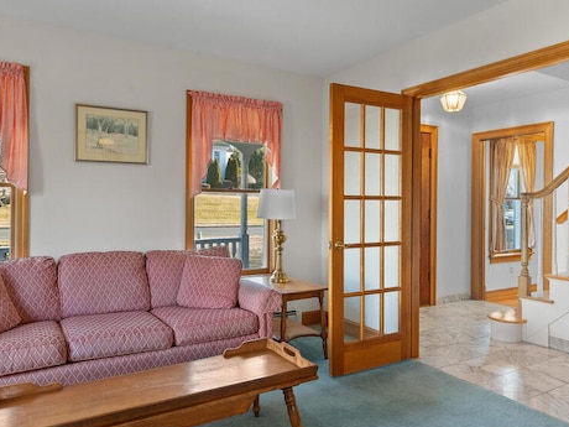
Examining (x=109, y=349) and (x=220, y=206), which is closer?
(x=109, y=349)

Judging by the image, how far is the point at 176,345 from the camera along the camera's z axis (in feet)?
9.52

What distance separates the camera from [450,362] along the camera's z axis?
368cm

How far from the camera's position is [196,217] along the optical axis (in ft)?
13.3

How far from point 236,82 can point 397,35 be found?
148 cm

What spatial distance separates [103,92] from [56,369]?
2122 millimetres

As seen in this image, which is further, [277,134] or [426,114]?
[426,114]

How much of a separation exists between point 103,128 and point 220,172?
3.60 ft

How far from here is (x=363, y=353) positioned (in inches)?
135

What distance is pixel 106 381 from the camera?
2115 millimetres

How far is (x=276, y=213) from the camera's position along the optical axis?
12.5 feet

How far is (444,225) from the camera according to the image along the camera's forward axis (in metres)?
5.72

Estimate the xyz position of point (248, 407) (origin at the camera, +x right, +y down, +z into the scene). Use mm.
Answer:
(-173, 907, 2146)

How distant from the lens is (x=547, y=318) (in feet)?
13.7

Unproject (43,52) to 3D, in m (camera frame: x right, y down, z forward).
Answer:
(-1.80, -1.21, 3.30)

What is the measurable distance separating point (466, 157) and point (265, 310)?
395 cm

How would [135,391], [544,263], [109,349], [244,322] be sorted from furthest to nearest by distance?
[544,263]
[244,322]
[109,349]
[135,391]

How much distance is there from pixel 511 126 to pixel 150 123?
4.28m

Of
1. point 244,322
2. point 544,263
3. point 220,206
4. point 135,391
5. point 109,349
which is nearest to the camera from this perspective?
point 135,391

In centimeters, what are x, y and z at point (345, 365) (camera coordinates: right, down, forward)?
(44, 110, 333)

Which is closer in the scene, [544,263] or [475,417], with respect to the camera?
[475,417]

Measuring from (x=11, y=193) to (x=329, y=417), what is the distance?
271 centimetres

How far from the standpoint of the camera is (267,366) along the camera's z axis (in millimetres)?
2310
